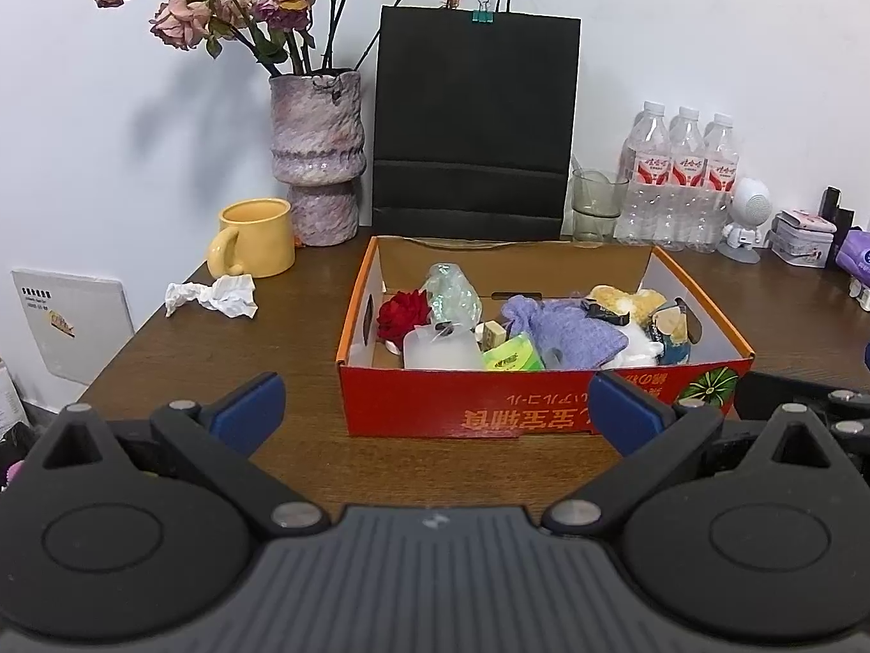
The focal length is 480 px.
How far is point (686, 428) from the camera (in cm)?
8.2
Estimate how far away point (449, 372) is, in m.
0.311
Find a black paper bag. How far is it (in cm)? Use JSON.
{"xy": [473, 102], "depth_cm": 57.9}
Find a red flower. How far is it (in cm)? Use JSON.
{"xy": [406, 310], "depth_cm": 43.6}
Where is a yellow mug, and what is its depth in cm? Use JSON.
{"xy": [253, 243], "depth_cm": 55.4}
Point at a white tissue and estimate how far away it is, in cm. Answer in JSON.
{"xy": [228, 295], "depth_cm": 50.6}
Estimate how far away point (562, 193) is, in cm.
60.9
